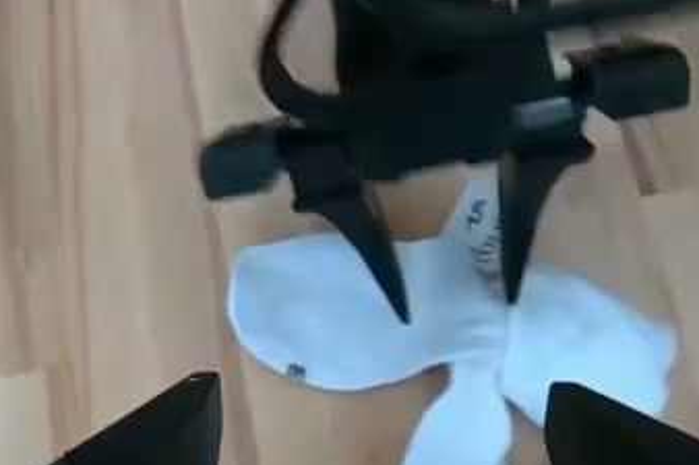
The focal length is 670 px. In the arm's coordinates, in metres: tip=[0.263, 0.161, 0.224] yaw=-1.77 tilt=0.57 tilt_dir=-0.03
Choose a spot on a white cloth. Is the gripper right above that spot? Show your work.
White cloth: at (315, 325)
Going straight down, the gripper lands at: (399, 424)
Offset right in the image ≈ -0.041 m
Offset up in the image ≈ 0.048 m
Image right, in the arm's axes = (cos(yaw), sin(yaw)) = (cos(-1.77), sin(-1.77)) = (-0.198, -0.980)
Image up, in the arm's axes = (-sin(yaw), cos(yaw)) = (0.980, -0.198)
Move = offset right × image right + offset up × image up = -0.041 × (-0.198, -0.980) + 0.048 × (0.980, -0.198) = (0.055, 0.031) m
Target = tip + move = (0.263, 0.161) + (0.055, 0.031) = (0.318, 0.192) m
Distance to move = √(0.055² + 0.031²) = 0.063 m
Lined up (within 0.02 m)? 0.063 ≥ 0.02, so no
